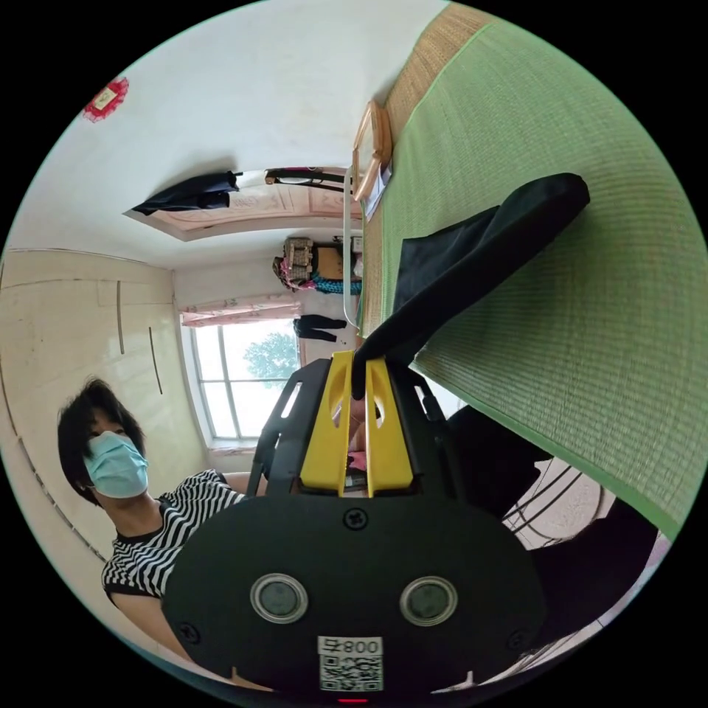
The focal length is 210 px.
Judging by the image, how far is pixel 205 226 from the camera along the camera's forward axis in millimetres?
2128

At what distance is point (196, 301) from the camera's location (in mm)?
3551

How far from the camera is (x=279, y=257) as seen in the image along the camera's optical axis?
320.8 cm

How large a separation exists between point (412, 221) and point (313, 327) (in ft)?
12.278

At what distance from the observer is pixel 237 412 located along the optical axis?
15.854ft

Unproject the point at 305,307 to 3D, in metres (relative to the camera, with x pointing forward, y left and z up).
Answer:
(4.109, 1.093, 1.067)

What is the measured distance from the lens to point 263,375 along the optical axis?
15.335ft

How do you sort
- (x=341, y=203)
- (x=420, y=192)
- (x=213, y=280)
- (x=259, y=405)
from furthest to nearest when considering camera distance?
(x=259, y=405), (x=213, y=280), (x=341, y=203), (x=420, y=192)

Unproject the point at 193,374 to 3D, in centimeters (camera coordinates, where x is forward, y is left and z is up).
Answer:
(421.9, 412.8, -35.7)

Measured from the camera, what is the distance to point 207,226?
2159 mm

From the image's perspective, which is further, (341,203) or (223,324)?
(223,324)

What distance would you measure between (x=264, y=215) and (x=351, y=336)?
9.327 ft

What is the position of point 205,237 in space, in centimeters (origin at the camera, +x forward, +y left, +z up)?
(223.1, 224.8, 178.5)

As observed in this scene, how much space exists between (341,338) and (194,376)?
152.17 inches

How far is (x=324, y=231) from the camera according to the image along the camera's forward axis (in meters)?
2.673

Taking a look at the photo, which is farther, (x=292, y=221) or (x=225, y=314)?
(x=225, y=314)

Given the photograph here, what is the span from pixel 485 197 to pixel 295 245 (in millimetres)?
3152

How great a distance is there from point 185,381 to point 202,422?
1.235 m

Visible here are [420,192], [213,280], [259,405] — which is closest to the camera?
[420,192]

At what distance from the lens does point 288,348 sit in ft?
14.844

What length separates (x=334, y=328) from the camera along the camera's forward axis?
169.06 inches

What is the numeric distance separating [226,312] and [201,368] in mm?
1738

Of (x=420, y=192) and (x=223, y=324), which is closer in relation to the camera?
(x=420, y=192)
